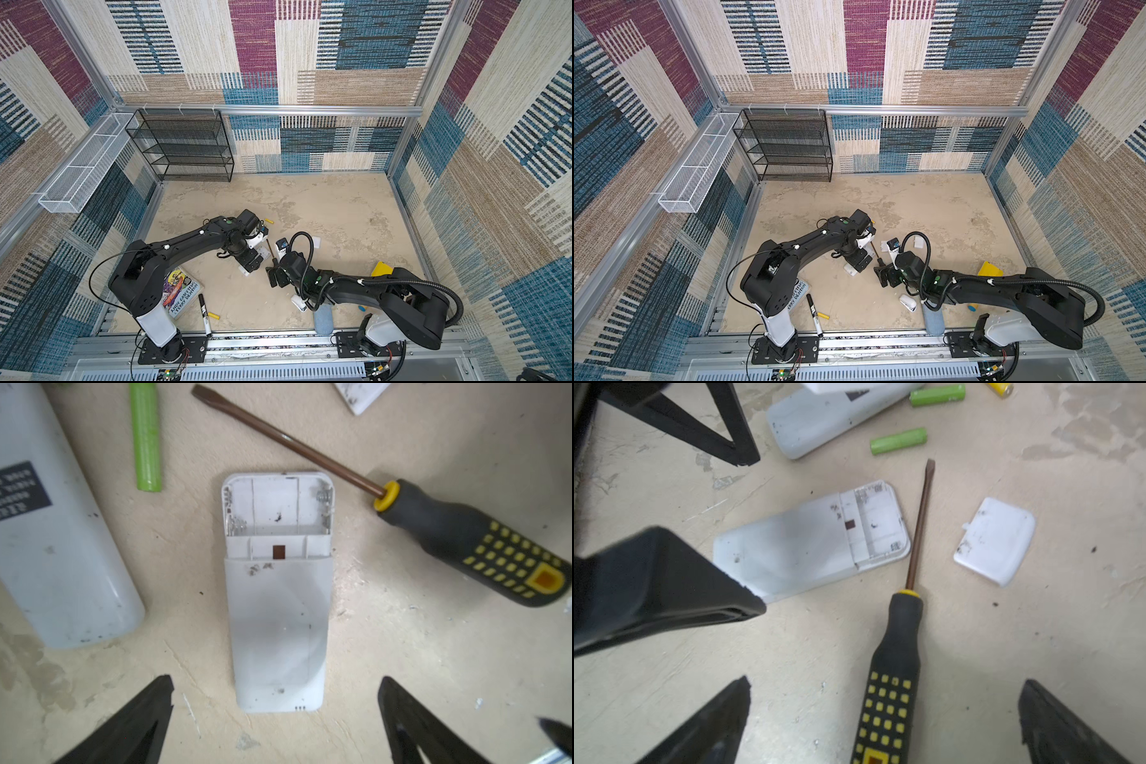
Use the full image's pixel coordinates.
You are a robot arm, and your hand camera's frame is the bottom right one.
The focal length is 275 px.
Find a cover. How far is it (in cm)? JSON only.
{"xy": [995, 539], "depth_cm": 16.7}
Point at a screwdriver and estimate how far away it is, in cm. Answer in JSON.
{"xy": [893, 666], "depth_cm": 13.2}
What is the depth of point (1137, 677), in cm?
13.6
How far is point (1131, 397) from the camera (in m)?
0.20
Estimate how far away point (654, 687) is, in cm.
17.1
